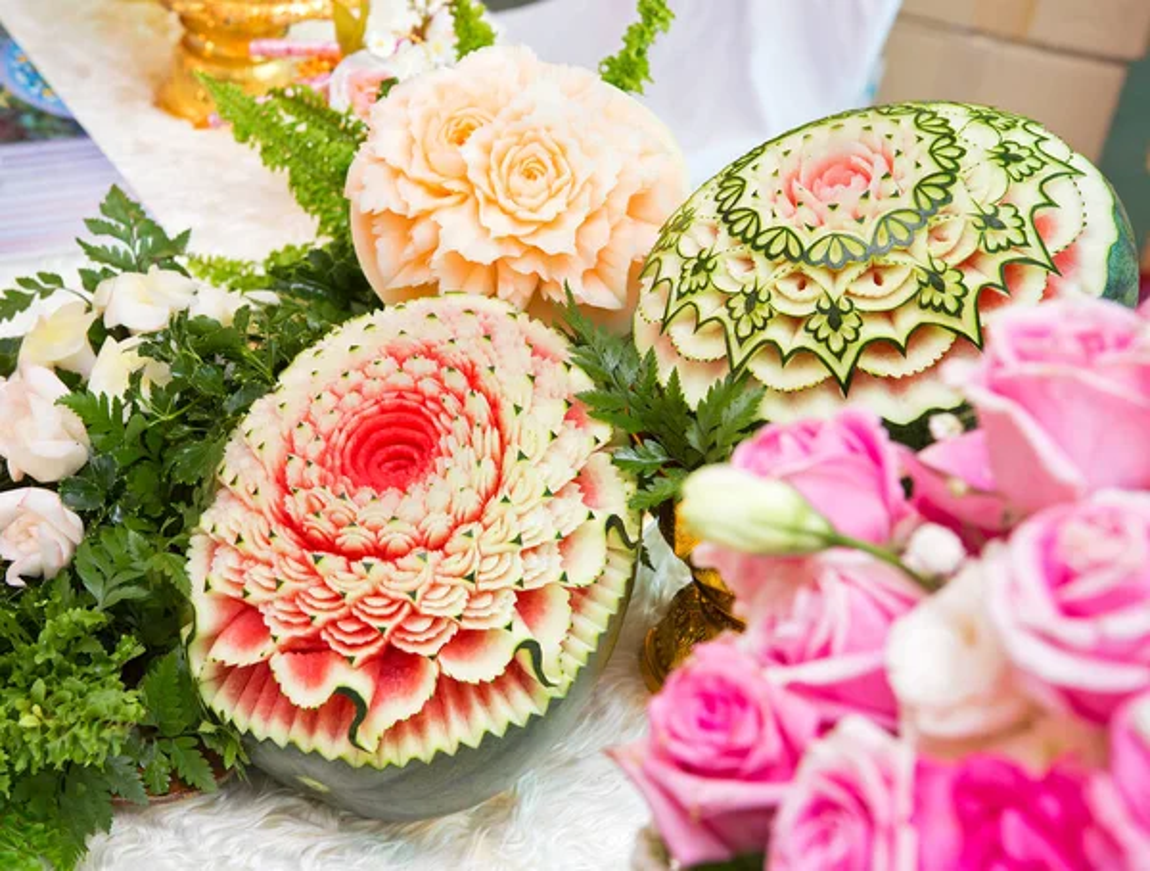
- object width the carved watermelon seen at 411,561 (cm): 21.0
- bigger one among the pink rose seen at 823,626 and the carved melon with white pattern: carved melon with white pattern
- the carved rose flower seen at 512,187 width, estimated (cm): 19.5
- farther from viewpoint the pink rose seen at 823,626 vs the carved melon with white pattern: carved melon with white pattern
- nearer item, the carved watermelon seen at 411,561 vs the carved rose flower seen at 512,187: carved watermelon
